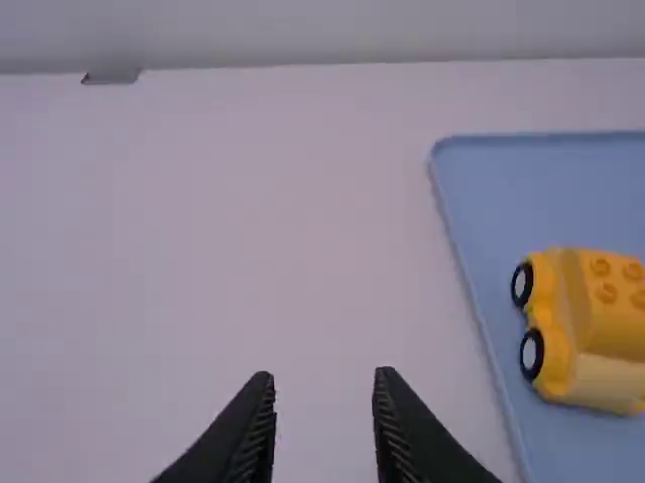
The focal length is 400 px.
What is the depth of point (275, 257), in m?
0.297
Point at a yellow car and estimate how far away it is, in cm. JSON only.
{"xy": [595, 327], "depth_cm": 19.6}
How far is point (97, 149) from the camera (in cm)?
38.3
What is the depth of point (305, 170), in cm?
35.8
